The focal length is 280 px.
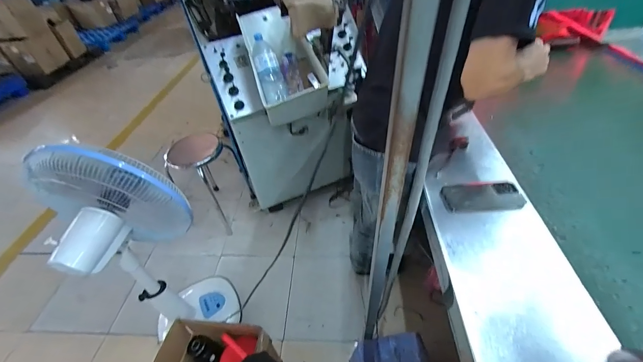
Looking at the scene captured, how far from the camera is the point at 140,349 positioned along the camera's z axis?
4.115ft

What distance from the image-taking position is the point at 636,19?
4.113 feet

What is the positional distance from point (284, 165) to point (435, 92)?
1.262 meters

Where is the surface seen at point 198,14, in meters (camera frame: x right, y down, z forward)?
(-0.576, -0.782, 1.338)

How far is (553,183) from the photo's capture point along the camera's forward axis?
2.507ft

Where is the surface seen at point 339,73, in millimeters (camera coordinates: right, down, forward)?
(82, -485, 1287)

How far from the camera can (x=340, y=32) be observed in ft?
4.202

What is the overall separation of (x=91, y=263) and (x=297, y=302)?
845 mm

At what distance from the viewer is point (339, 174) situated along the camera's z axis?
1.727m

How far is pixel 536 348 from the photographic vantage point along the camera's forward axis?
46.1cm

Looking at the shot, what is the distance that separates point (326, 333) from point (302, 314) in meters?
0.144

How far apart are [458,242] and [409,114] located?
0.373 meters

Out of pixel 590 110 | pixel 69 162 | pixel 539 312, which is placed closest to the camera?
pixel 539 312

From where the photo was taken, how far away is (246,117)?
47.19 inches

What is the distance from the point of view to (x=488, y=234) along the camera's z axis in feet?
2.040

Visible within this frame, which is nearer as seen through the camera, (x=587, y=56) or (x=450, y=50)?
(x=450, y=50)

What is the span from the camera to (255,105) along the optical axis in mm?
1157

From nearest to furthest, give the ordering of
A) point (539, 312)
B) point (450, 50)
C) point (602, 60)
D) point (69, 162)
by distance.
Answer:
1. point (450, 50)
2. point (539, 312)
3. point (69, 162)
4. point (602, 60)

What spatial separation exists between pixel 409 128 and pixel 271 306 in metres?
1.205

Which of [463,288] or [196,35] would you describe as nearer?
[463,288]

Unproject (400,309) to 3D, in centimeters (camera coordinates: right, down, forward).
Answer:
(35.1, 57.0, 126.2)

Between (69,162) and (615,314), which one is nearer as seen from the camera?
(615,314)

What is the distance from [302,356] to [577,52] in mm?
1843
